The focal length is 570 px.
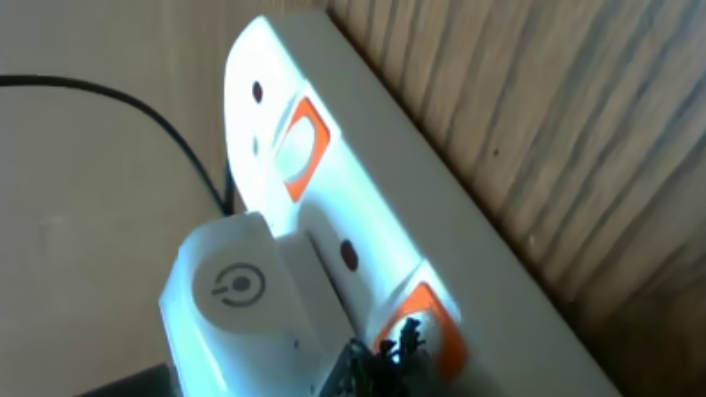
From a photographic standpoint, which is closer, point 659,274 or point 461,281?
point 659,274

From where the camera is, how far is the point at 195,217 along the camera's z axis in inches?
20.63

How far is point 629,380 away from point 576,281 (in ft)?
0.056

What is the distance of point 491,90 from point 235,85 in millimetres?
85

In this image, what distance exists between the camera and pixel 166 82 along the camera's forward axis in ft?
1.554

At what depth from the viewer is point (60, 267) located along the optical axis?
0.605 metres

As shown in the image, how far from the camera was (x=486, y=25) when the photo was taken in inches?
3.90

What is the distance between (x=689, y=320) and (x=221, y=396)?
76mm

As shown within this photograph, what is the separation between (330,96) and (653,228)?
0.076 meters

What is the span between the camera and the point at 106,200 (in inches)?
22.04

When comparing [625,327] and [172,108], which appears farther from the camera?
[172,108]

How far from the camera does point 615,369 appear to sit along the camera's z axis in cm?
9.1

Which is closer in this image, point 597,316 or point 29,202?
point 597,316

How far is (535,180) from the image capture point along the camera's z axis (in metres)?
0.097

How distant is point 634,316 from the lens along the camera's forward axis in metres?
0.085

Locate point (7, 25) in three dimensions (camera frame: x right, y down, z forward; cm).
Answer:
(-23.2, -11.7, 39.7)

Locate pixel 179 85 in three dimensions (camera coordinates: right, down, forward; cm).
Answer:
(-12.5, -8.3, 42.3)

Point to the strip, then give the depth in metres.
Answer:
(267, 115), 0.146 metres

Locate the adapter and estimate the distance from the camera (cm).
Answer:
(237,327), 10.5 cm
